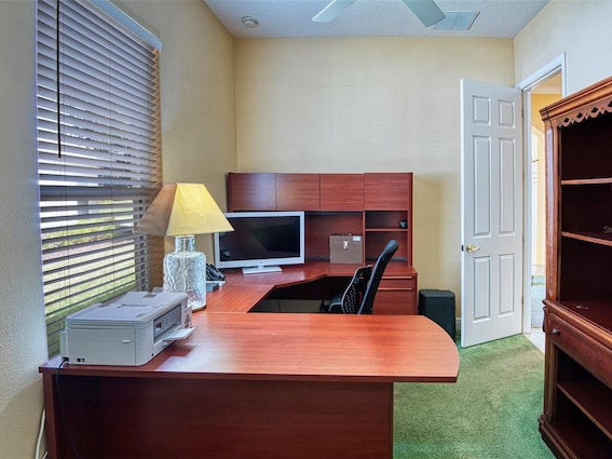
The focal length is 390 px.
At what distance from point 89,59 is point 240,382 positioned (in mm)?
1523

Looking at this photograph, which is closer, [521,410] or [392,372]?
[392,372]

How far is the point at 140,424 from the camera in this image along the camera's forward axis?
156 centimetres

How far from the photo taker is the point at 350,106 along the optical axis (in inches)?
149

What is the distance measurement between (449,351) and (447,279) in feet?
8.50

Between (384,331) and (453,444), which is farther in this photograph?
(453,444)

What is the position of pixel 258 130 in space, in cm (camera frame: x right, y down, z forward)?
(-46, -96, 382)

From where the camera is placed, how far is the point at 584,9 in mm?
2659

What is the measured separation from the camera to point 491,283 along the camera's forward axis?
3.48 meters

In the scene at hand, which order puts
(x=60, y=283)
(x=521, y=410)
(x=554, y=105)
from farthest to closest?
(x=521, y=410)
(x=554, y=105)
(x=60, y=283)

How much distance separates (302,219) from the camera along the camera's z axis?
3.39 meters

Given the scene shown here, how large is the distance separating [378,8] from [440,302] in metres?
2.51

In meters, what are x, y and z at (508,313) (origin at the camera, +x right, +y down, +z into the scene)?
(1.82, 0.76, 3.60)

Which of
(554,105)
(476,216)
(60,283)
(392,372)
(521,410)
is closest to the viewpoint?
(392,372)

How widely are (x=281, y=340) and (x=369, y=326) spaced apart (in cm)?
39

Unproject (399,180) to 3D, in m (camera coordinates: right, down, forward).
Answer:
(0.82, -0.43, 3.48)

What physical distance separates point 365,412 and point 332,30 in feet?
10.6

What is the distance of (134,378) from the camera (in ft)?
5.09

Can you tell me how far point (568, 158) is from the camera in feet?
6.75

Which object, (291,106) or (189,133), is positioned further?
(291,106)

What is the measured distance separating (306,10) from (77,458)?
3.23 meters

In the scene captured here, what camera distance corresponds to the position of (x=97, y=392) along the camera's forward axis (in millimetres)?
1547

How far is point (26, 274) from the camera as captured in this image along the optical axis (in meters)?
1.32
